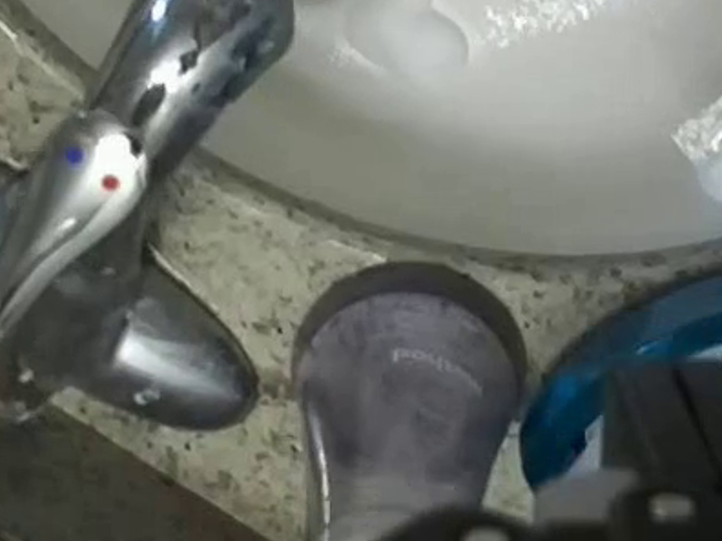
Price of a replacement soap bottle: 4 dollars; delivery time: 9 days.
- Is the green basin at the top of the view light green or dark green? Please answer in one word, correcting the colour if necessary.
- White
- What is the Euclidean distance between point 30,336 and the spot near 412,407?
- 0.111 metres
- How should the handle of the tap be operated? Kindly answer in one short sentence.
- Move the handle gently and without forcing it, as the metal may be wet and slippery.
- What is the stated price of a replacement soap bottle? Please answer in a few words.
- 4 dollars
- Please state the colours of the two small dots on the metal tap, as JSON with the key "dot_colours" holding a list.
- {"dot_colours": ["blue", "red"]}
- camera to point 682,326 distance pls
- 0.400 metres
